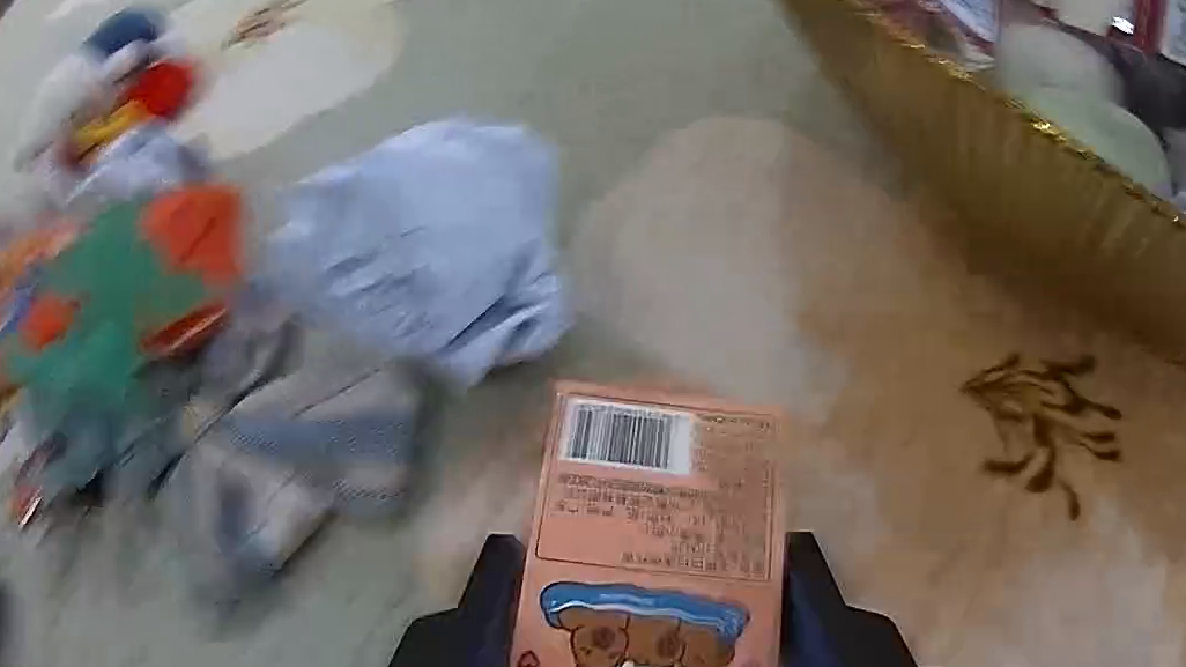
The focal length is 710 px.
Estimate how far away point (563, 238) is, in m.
0.17
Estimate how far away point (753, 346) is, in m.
0.15
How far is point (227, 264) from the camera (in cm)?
14.2
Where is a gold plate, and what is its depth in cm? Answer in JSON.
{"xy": [1028, 198], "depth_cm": 9.3}
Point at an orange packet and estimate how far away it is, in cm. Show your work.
Position in the image: (649, 600)
Edges: (527, 554), (782, 577)
Size in pixels = sqrt((782 - 527)^2 + (577 - 554)^2) = 256 px
True size ≈ 4.0 cm
Distance = focal length * true size / size in pixels = 710 * 4.0 / 256 = 11.1 cm
